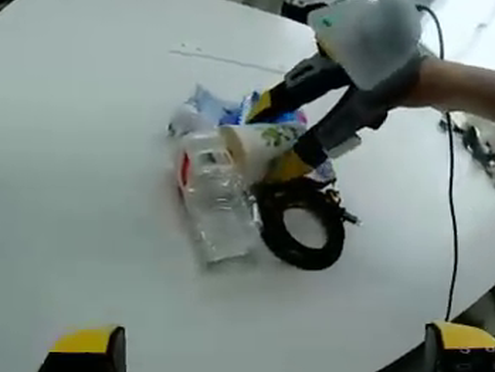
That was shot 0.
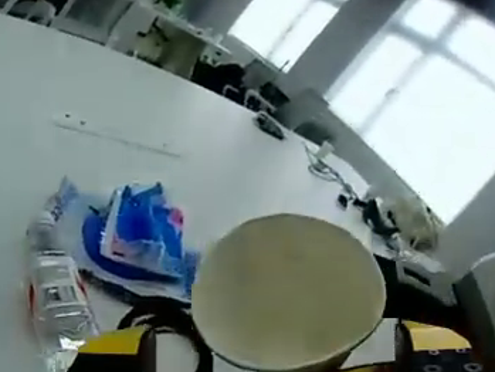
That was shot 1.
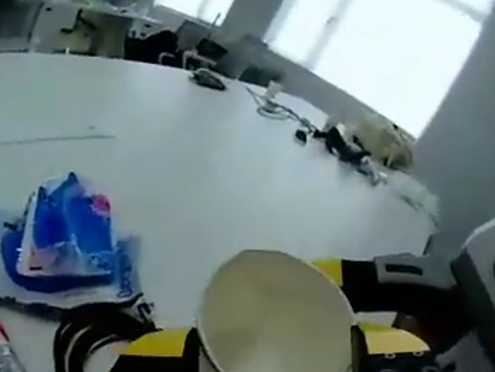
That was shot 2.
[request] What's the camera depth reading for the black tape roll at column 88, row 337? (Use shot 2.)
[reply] The estimated depth of the black tape roll at column 88, row 337 from the camera is 215 mm.
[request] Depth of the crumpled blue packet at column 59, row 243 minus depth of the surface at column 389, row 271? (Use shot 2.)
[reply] Compared with the surface at column 389, row 271, the crumpled blue packet at column 59, row 243 is farther from the lens by 72 mm.
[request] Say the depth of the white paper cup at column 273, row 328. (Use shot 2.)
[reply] The white paper cup at column 273, row 328 lies at roughly 124 mm from the camera.
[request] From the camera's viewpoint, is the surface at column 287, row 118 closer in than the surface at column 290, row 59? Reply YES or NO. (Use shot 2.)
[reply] YES
